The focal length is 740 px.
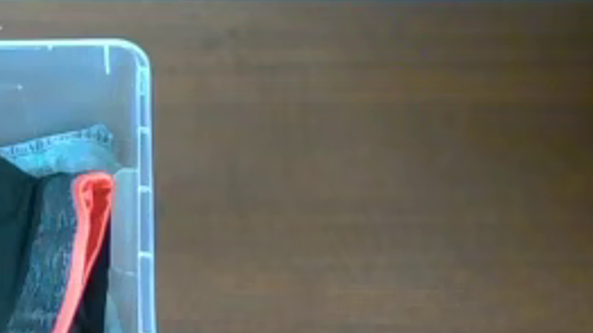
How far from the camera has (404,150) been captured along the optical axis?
723mm

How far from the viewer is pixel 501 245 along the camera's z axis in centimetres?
67.3

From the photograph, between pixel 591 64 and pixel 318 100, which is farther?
pixel 591 64

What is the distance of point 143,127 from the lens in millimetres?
505

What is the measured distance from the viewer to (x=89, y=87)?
0.571 metres

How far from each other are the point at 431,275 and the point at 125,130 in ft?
0.930

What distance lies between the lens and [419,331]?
0.607 meters

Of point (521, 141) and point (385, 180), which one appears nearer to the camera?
point (385, 180)

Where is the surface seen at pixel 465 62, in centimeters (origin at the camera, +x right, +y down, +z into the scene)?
(16.7, -10.3, 80.9)

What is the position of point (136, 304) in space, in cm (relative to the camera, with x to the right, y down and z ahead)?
(-9.9, 8.6, 44.3)

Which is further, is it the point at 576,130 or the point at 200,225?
the point at 576,130

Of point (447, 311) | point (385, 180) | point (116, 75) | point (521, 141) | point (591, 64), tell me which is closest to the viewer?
point (116, 75)

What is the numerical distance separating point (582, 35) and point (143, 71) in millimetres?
529

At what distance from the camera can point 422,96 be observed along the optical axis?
2.526 feet

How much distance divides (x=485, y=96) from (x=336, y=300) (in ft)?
0.957

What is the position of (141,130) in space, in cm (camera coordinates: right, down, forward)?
(-10.7, -2.5, 50.3)

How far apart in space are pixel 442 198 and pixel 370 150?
0.079 metres

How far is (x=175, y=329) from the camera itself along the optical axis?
0.567m

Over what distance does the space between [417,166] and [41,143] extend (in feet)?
1.128

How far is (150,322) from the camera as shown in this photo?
42.1 centimetres

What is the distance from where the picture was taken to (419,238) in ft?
2.175

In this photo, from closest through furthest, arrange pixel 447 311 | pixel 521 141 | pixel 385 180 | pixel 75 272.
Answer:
1. pixel 75 272
2. pixel 447 311
3. pixel 385 180
4. pixel 521 141

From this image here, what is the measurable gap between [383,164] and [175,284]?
0.232 meters
